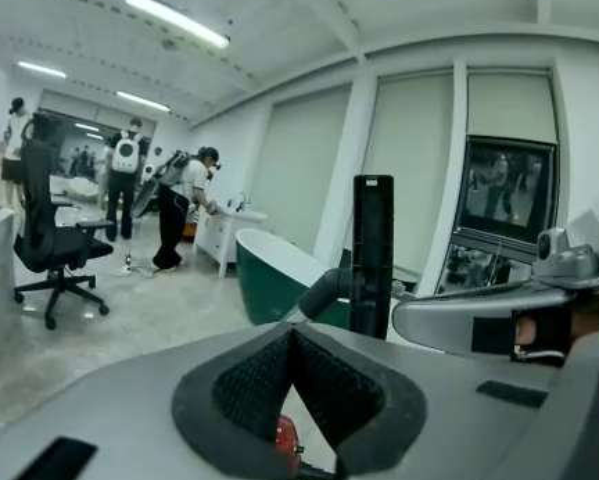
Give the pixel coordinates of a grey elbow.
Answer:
(320, 293)

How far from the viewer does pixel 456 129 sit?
1224 mm

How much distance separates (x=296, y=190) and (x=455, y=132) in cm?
173.6

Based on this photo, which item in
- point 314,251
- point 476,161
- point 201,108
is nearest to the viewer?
point 476,161

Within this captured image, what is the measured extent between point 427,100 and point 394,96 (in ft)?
1.14

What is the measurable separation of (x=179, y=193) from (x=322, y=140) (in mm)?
1689

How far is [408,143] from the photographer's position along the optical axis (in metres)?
1.63

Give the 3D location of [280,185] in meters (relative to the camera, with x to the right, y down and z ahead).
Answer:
(-0.242, -0.714, 2.654)

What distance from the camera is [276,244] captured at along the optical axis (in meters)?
2.08

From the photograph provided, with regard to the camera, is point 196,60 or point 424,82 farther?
point 196,60

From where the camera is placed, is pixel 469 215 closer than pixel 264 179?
Yes

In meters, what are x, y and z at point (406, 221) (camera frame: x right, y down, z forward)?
(0.891, -0.144, 1.635)

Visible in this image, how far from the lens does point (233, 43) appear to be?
6.431 ft

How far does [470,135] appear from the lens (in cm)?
130.2

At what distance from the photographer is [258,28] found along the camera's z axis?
5.467 feet

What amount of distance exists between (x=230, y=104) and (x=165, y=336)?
13.097 ft

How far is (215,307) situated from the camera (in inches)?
66.20

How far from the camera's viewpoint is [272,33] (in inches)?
68.74
